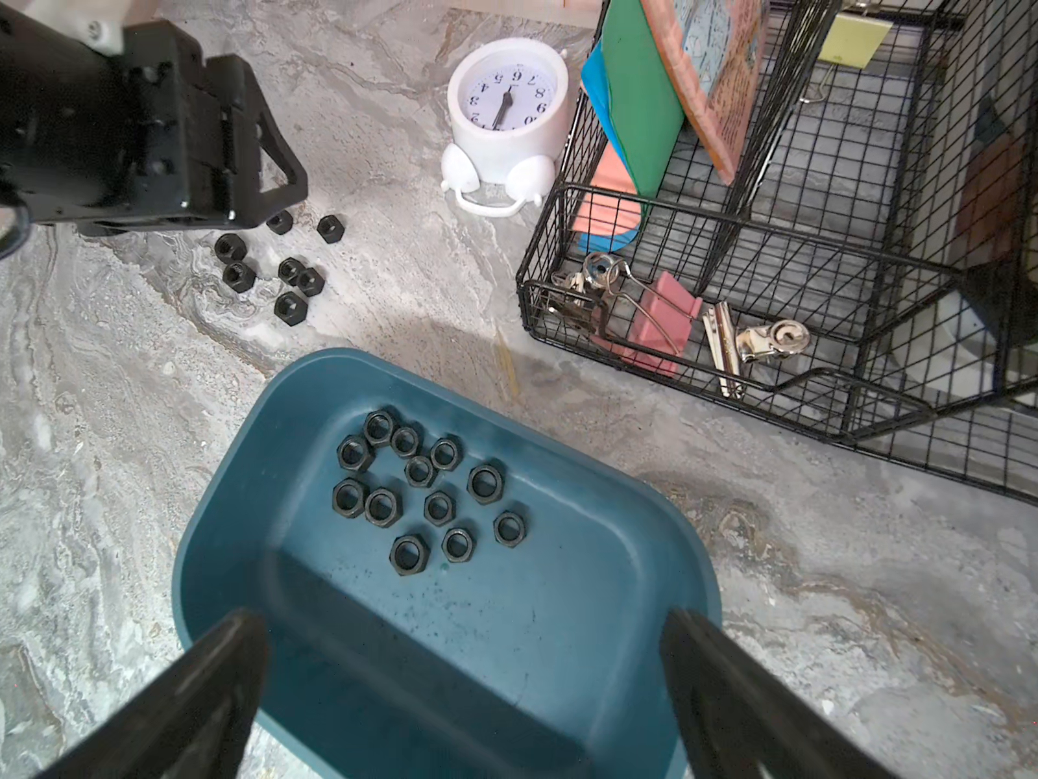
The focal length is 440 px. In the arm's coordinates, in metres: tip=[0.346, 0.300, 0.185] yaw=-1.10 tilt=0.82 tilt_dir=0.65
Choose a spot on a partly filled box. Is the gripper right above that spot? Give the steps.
Partly filled box: at (510, 641)
Spot straight below the gripper: (524, 584)
Gap right in the picture ≈ -0.009 m
Gap up in the picture ≈ -0.028 m
Picture right, in the arm's axes = (cos(yaw), sin(yaw)) = (cos(-1.10), sin(-1.10)) = (0.454, -0.891)
Picture up, in the arm's axes = (-sin(yaw), cos(yaw)) = (0.891, 0.454)
Move = gap right * picture right + gap up * picture up = -0.009 * (0.454, -0.891) + (-0.028) * (0.891, 0.454) = (-0.029, -0.005) m
Goal = tip + move = (0.346, 0.300) + (-0.029, -0.005) = (0.317, 0.295) m
Distance to move = sqrt((-0.029)^2 + (-0.005)^2) = 0.029 m
Lined up (within 0.02 m)? 0.029 >= 0.02, so no
